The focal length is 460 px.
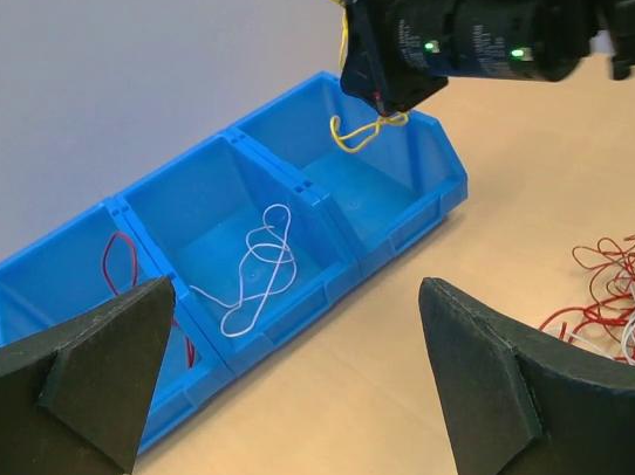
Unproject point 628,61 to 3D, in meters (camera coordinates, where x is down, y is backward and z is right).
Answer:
(-0.080, -0.207, 0.141)

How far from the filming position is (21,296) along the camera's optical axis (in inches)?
19.35

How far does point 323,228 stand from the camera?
421 mm

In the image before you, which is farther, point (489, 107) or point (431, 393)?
point (489, 107)

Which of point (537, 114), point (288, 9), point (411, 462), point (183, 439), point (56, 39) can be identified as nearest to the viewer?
point (411, 462)

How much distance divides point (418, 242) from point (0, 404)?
0.462 m

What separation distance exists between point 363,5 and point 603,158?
391 mm

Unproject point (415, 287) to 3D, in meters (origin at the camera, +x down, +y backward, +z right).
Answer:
(0.050, -0.465, 0.099)

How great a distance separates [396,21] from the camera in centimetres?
27.9

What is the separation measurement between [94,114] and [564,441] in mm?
603

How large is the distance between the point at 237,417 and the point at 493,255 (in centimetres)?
29.6

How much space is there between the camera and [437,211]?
1.562 ft

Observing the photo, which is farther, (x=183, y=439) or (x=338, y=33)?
(x=338, y=33)

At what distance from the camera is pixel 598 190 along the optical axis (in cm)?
49.1

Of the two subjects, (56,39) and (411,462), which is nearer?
(411,462)

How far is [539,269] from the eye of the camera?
444mm

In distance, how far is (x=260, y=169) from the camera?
1.588ft

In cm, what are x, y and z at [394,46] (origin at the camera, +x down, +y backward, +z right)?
(-12.1, -28.8, 4.9)

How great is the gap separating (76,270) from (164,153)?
207 mm

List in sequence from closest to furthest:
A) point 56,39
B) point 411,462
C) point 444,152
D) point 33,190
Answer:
point 411,462
point 444,152
point 56,39
point 33,190

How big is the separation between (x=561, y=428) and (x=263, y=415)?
37.7cm

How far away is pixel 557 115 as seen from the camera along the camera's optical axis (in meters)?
0.593

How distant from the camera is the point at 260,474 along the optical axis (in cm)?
37.6
